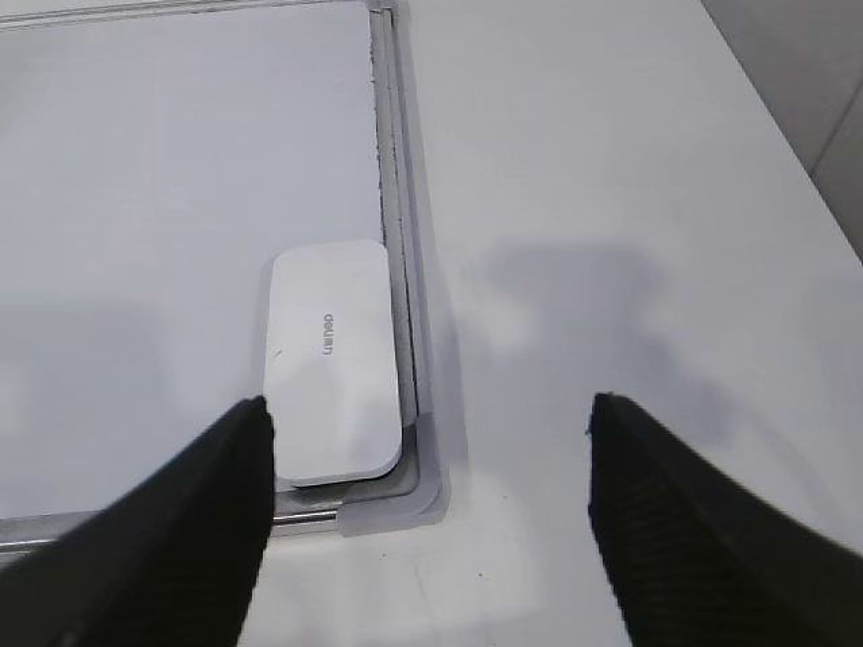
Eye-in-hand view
Question: What's the horizontal offset of the eraser at 333,357 from the tool tip in this view? (Unit: cm)
Answer: My estimate is 4.2 cm left.

Question: Along the gripper's forward direction, how far do the fingertips have left to the eraser at 333,357? (Unit: cm)
Answer: I'd say 17.4 cm.

